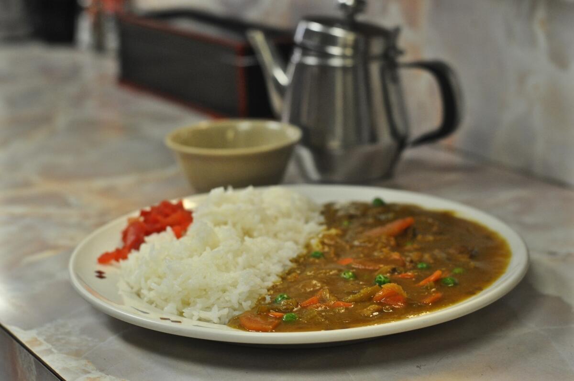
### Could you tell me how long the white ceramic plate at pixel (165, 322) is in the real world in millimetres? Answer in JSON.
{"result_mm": 252}

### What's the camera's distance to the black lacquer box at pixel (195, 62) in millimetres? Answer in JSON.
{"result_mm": 1071}

